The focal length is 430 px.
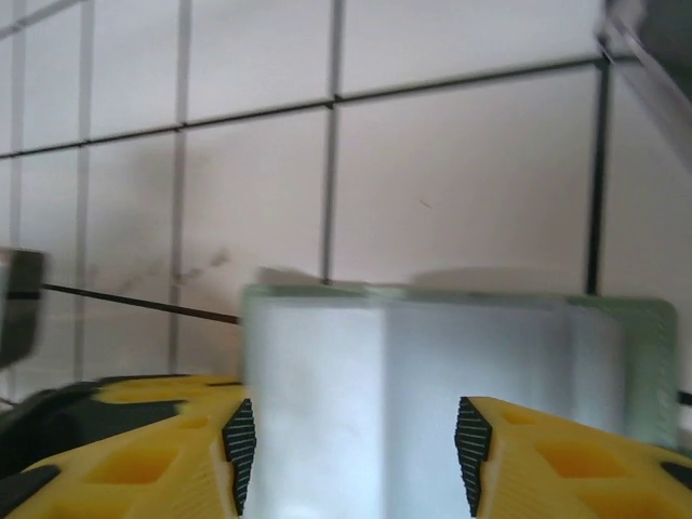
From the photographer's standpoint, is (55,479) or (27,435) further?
(27,435)

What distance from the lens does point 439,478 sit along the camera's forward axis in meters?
0.16

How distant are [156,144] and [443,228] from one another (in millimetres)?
179

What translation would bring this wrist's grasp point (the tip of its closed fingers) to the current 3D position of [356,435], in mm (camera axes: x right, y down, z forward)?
(2, 36, 82)

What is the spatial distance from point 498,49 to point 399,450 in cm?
15.1

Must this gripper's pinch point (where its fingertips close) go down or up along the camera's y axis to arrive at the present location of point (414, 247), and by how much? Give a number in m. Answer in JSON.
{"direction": "up", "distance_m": 0.041}

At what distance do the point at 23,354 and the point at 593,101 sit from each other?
0.22 m

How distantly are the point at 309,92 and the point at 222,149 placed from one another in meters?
0.06

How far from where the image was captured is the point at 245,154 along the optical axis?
208mm

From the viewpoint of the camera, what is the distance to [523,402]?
14.2 cm

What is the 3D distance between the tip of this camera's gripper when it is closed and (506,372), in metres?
0.07

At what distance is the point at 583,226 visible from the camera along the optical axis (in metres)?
0.13

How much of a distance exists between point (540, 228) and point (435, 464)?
0.303 feet

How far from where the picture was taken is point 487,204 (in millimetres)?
149

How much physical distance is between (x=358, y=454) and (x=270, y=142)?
0.14 metres

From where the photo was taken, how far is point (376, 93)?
0.560ft

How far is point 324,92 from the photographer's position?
184mm

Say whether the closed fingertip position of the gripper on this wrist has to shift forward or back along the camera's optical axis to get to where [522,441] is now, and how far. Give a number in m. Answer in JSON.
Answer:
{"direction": "back", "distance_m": 0.025}

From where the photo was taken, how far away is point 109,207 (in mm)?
270

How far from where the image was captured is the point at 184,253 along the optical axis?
0.762ft

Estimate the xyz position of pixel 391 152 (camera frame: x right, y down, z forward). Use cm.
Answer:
(1.8, -4.4, 16.7)

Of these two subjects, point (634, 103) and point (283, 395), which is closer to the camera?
point (634, 103)

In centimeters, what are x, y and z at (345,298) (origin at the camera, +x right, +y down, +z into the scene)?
(0.0, 1.5, 17.9)

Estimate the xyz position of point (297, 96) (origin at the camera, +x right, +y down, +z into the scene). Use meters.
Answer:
(-0.021, -0.075, 0.191)

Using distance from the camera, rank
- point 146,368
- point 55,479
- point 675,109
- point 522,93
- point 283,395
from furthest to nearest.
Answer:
point 146,368 > point 283,395 > point 522,93 > point 675,109 > point 55,479

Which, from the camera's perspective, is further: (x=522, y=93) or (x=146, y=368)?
(x=146, y=368)

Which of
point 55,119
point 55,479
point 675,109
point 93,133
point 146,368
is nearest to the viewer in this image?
point 55,479
